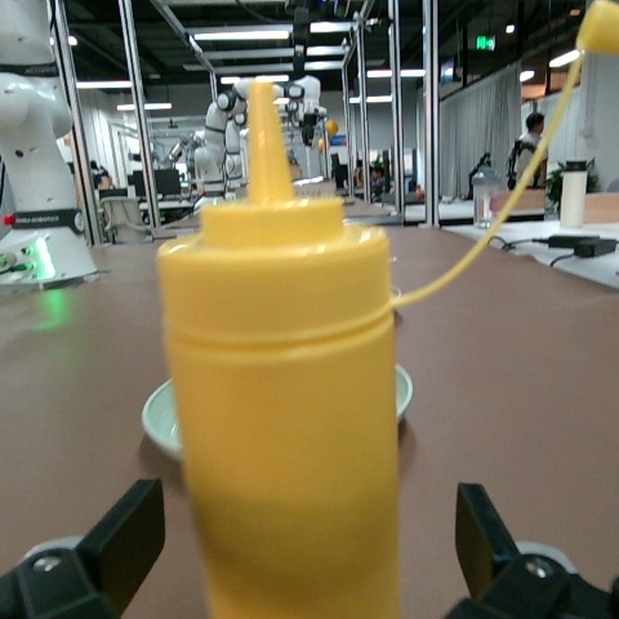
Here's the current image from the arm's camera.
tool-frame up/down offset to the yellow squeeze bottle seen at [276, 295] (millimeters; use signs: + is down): -69
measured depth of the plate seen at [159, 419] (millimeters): 355
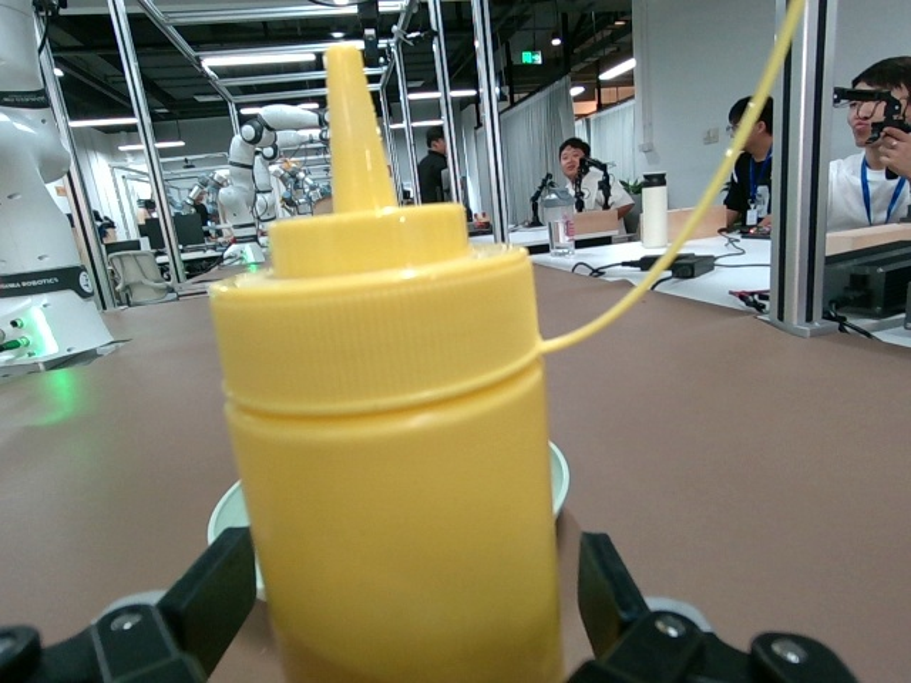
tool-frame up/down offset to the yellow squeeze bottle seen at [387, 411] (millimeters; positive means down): -56
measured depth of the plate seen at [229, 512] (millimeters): 306
